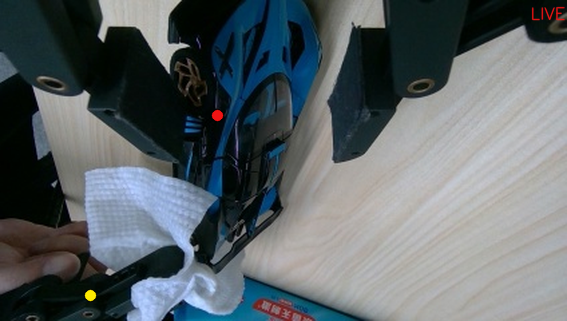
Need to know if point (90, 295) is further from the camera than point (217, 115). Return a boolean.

true

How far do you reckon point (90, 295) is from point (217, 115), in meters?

0.117 m

